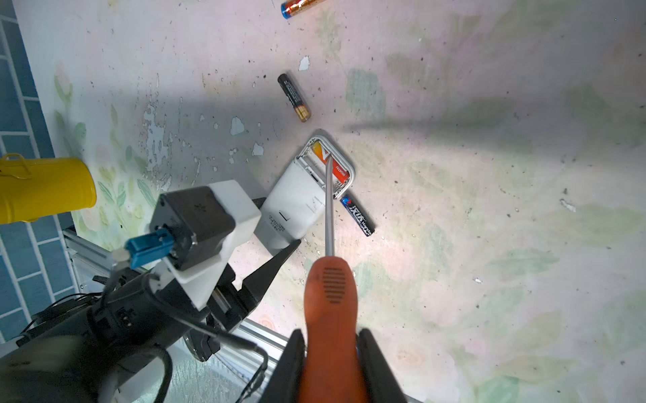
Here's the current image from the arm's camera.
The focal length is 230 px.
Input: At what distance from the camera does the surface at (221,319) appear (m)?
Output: The camera is 0.171 m from the surface at (221,319).
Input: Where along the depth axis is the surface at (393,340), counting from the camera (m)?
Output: It's roughly 0.241 m from the lens.
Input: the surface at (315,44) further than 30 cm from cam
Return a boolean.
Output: false
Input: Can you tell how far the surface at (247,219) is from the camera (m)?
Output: 0.137 m, roughly.
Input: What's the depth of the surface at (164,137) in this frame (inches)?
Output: Maybe 12.1 in.
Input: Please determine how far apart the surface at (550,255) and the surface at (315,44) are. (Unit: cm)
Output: They're about 24.4 cm apart.
